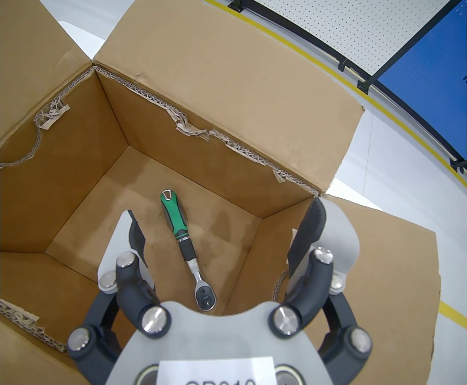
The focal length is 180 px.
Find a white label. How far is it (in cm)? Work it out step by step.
Pixel: (215, 372)
Edge pixels: (158, 370), (274, 370)
Size in pixels = 274 - 158 = 116 px
Real size ≈ 3.2 cm
Depth = focal length * real size / size in pixels = 180 * 3.2 / 116 = 5.0 cm
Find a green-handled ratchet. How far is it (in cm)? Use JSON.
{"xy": [184, 247], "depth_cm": 27.6}
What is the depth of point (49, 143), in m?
0.18
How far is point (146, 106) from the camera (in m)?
0.20
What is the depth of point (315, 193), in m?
0.20
